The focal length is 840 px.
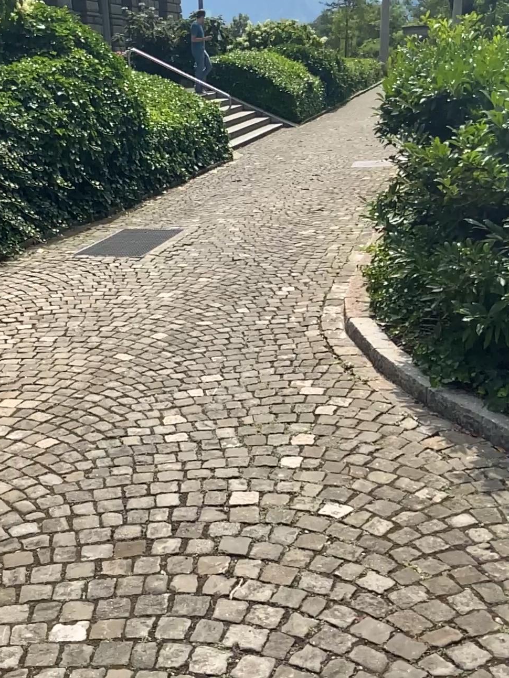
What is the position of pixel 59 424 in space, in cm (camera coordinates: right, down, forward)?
(-86, 38, 362)

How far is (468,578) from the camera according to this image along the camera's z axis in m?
2.44

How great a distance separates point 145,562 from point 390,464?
1.07 meters

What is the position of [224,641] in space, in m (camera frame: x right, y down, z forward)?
(-0.08, 0.79, 2.17)

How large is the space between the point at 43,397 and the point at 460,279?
78.2 inches

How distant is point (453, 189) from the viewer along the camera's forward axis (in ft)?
12.6

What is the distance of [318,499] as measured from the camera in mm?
2917

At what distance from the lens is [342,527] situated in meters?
2.73

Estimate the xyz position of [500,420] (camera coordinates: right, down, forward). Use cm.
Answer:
(97, 32, 334)

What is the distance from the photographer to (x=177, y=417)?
12.0 feet

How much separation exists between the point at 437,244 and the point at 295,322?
1124mm

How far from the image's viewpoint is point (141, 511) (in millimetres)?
2867

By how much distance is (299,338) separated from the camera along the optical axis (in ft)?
15.3

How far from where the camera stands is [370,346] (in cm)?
442

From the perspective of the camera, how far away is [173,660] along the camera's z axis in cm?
210

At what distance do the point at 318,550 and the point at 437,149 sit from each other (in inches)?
78.4
